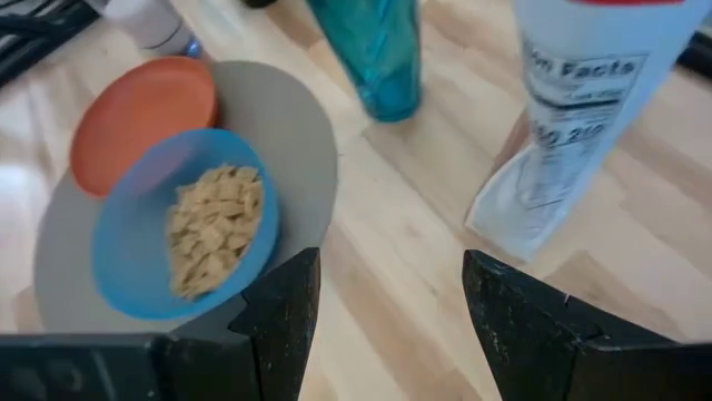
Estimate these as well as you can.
Estimate the distance between the camera and point (184,247). Measure in inches. A rough figure will do. Digits only.
=> 14
Compared with point (76,28), is point (432,49) closer to the camera? Answer yes or no.
=> yes
Point (216,88) and point (573,223): which is further from the camera?
=> point (216,88)
I'm trying to tell which is farther from the camera, point (361,38) or point (267,164).
=> point (267,164)
How far is it from point (361,38) over to point (432,49), in inches? A rough figure will do. Digits only.
=> 6
Work out how far point (573,223) is from point (216,88). Measure in inches. A rough figure will do. Digits only.
=> 17
